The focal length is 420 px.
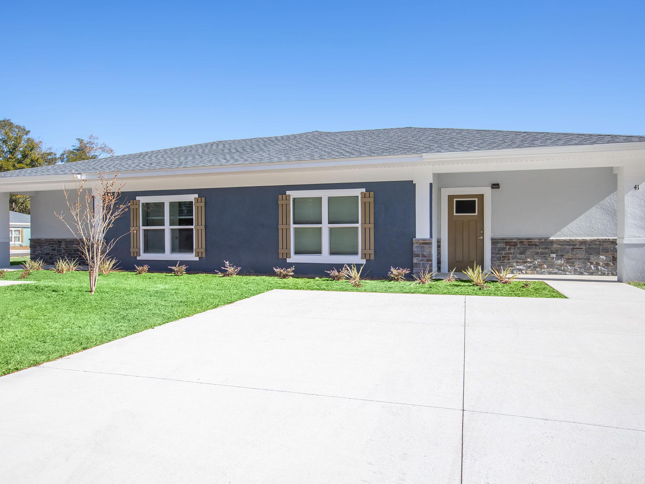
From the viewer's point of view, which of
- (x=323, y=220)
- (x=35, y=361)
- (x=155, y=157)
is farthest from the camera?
(x=155, y=157)

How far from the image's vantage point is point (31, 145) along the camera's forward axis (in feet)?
127

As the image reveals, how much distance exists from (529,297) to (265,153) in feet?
24.7

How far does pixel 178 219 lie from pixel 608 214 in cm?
1152

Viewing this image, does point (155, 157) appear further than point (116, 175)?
Yes

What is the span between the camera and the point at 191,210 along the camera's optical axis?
1178cm

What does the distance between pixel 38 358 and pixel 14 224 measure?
41.3m

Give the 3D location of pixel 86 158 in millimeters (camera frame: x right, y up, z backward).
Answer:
(-23330, 8285, -41196)

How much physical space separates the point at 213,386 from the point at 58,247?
1434 cm

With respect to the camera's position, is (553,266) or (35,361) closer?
(35,361)

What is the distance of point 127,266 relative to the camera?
1223cm

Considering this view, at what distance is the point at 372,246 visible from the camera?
1004 cm

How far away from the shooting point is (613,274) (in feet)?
34.8

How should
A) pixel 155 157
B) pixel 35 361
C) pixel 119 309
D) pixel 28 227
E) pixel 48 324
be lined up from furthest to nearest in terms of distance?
pixel 28 227
pixel 155 157
pixel 119 309
pixel 48 324
pixel 35 361

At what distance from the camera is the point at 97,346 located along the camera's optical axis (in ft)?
14.4

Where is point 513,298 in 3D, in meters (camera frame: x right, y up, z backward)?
(3.30, -0.97, -7.14)

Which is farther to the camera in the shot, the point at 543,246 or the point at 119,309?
the point at 543,246

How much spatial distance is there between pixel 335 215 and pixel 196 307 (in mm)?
4947

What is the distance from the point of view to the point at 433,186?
993cm

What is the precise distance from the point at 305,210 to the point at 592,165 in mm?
6730

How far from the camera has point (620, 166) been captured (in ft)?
29.0

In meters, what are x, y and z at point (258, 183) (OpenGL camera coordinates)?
(-1.69, 1.55, -10.98)

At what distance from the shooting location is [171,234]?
39.3 feet
